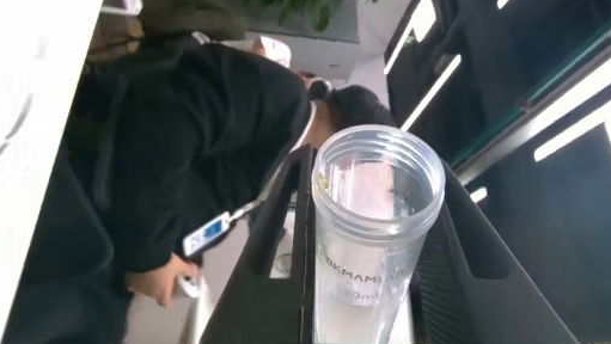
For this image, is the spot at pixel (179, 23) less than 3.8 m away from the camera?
Yes.

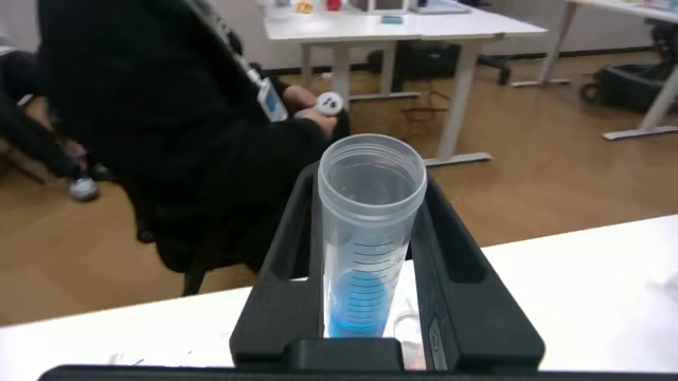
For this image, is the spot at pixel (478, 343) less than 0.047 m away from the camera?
No.

